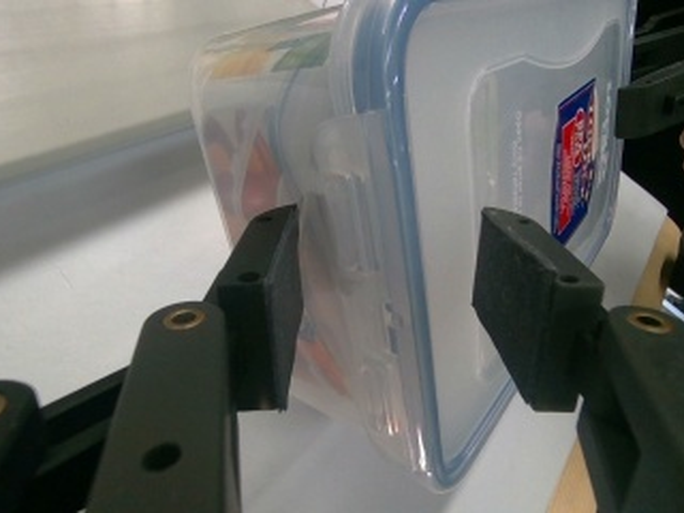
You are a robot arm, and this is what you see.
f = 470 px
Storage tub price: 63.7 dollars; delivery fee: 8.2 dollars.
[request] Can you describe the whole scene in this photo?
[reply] A black two-jaw gripper reaches in from the bottom of the view, with its jaws on either side of a clear plastic container that has a blue-edged lid. The container is tilted on a white surface, has a blue and red label on its lid, and shows some orange-red contents through its side. More black hardware and a strip of light brown surface can be seen on the right.
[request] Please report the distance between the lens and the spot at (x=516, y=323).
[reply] about 93 millimetres
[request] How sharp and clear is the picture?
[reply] The picture is somewhat soft and grainy, so the small lettering is hard to read.
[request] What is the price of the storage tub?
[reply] 63.7 dollars
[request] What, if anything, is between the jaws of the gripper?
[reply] A clear plastic container
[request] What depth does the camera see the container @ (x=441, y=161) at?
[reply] about 120 millimetres
